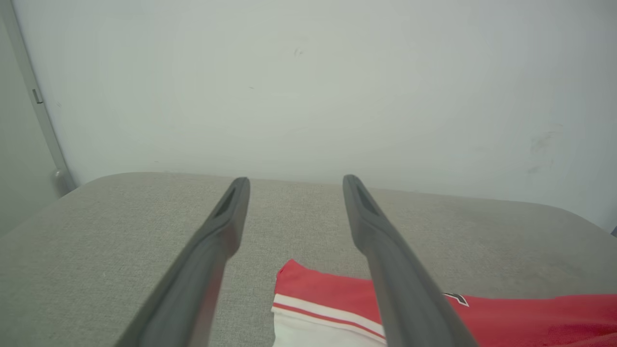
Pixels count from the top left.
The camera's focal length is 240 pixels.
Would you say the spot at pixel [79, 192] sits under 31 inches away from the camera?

Yes

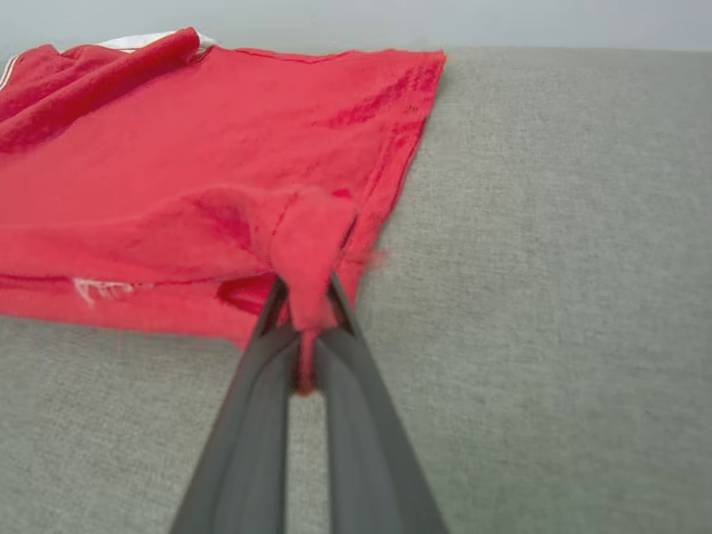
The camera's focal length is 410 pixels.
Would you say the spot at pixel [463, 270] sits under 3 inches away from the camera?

No

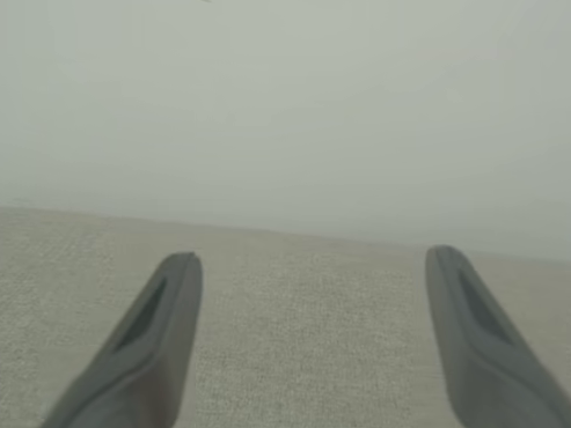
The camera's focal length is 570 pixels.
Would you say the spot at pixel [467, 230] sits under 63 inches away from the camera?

Yes

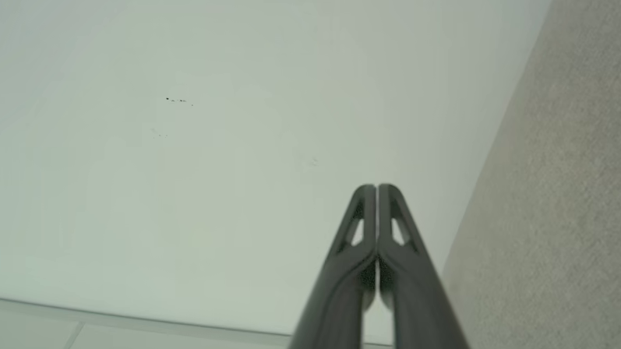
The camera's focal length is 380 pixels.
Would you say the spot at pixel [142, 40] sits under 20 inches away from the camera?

No

